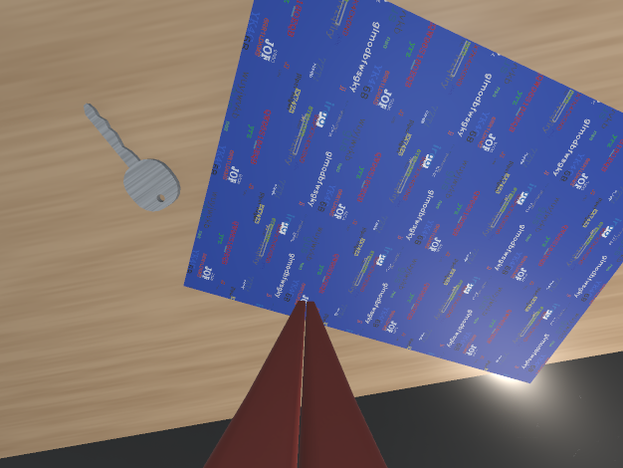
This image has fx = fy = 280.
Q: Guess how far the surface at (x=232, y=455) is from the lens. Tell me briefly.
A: Roughly 0.054 m from the viewpoint.
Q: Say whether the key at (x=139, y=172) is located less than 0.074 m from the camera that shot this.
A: No.
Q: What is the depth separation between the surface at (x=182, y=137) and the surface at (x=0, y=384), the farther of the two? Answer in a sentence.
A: The surface at (x=0, y=384) is farther by 0.041 m.
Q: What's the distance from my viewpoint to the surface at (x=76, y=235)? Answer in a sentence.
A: It's about 0.149 m away.
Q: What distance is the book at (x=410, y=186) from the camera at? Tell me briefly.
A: 0.132 m or so.
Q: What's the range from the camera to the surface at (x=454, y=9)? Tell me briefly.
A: Maybe 0.124 m.
